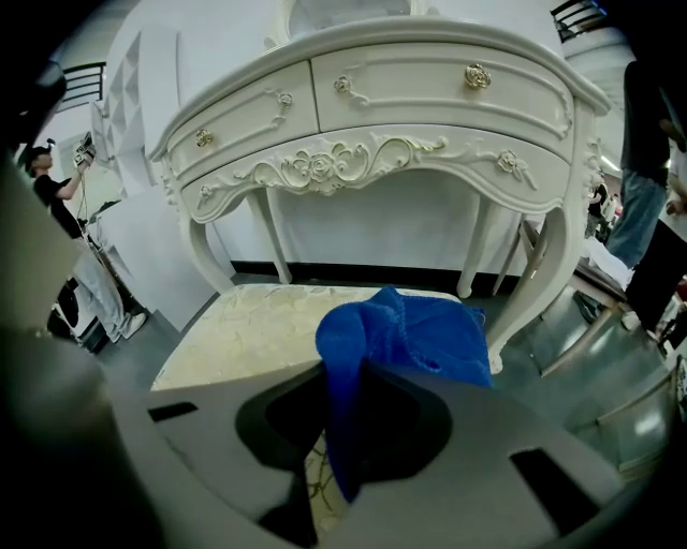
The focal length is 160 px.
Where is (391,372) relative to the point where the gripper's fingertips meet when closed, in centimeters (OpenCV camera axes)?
(3.2, 0.0, -2.5)

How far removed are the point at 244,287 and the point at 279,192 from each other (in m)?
0.630

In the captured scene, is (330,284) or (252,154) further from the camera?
(330,284)

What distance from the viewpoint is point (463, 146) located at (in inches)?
5.34

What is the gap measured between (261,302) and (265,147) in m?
0.235

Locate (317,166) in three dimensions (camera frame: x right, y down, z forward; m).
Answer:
(-0.042, -0.154, 0.195)

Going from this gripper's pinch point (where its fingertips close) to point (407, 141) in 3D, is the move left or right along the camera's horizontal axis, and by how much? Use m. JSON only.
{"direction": "right", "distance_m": 0.080}

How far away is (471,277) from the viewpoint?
590 millimetres

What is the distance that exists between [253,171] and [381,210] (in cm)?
51.3

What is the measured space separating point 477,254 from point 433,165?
0.535 metres

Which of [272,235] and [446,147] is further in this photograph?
[272,235]

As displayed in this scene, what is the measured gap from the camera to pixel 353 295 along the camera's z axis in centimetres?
17.4

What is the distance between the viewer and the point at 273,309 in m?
0.166

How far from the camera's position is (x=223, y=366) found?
11.3 cm

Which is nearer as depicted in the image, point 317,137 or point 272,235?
point 317,137

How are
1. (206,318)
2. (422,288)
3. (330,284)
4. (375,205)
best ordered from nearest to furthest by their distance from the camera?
(206,318) → (375,205) → (422,288) → (330,284)

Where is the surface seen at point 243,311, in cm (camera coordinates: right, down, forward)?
(-12.1, 3.9, 16.7)

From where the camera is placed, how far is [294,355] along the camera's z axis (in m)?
0.122

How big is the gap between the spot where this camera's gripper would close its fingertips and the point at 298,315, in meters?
0.067

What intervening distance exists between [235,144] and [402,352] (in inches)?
14.27

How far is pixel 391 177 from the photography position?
21.02 inches

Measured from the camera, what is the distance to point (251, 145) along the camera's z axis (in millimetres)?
192

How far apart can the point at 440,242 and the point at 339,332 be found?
706mm

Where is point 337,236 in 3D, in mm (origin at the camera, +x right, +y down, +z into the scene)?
(-46, -196, 742)

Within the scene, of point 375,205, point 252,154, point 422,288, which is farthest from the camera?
point 422,288

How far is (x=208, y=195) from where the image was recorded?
0.236 meters

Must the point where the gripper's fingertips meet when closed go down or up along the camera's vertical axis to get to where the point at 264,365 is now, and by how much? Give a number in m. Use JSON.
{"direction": "down", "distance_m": 0.019}
